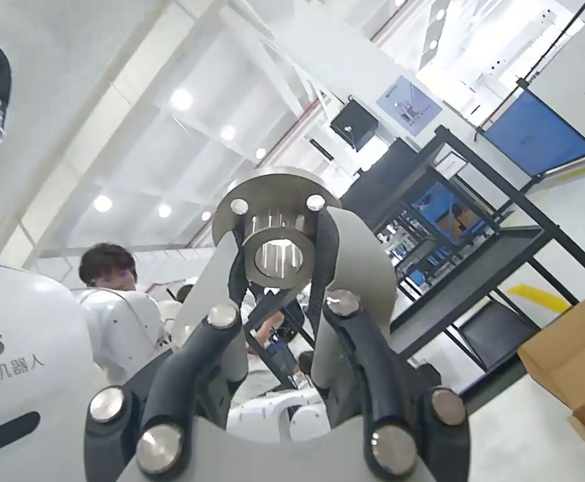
Q1. What's the as-the-crow-flies distance from the surface at column 302, row 147 to the surface at column 180, row 31?
A1. 265 cm

Q2. Tell me whether the surface at column 302, row 147 is closer to the camera than the surface at column 504, row 80. Yes or no?
A2. No

Q3. how far away is the surface at column 514, row 424 from the camera in this shot
A3. 55 cm

Q4. Is the distance from the camera to the surface at column 180, row 31 smaller than the distance from the camera to the surface at column 555, row 417? Yes or no?
A4. No

Q5. How far is the surface at column 94, row 139 from where the picture was taken?
A5. 345 cm

Q6. distance from camera to the surface at column 501, row 341?
A6. 168 cm

